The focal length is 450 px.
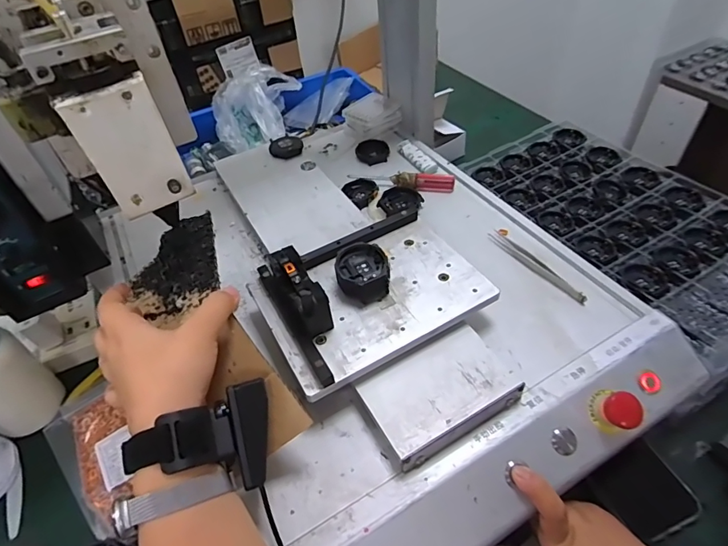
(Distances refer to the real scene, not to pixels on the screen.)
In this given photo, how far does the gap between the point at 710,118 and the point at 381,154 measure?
1.030 m

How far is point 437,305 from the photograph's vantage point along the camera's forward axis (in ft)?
1.340

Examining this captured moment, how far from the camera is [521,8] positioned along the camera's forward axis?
1622 mm

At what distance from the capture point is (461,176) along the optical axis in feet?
1.989

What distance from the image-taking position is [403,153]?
0.640m

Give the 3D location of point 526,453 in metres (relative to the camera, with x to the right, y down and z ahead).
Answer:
(0.130, 0.145, 0.359)

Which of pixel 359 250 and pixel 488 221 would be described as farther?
pixel 488 221

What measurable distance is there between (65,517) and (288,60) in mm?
871

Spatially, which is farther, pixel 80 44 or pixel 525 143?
pixel 525 143

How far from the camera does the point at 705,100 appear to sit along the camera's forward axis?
1.064 m

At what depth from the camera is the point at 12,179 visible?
1.450 ft

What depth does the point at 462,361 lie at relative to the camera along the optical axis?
0.386m

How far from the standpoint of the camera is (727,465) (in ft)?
1.481

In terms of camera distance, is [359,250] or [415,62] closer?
[359,250]

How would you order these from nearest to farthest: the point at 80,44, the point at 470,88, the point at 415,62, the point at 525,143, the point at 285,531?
the point at 80,44, the point at 285,531, the point at 415,62, the point at 525,143, the point at 470,88

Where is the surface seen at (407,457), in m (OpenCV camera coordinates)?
(0.033, 0.138, 0.334)

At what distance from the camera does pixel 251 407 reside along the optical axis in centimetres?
31.5

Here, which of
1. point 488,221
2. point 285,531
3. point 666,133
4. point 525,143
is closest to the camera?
point 285,531

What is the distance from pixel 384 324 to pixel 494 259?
0.171 m

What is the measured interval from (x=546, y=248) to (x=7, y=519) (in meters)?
0.661

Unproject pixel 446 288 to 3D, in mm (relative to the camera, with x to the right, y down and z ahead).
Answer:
(77, 14, 421)

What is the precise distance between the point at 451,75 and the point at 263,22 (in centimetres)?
45.3
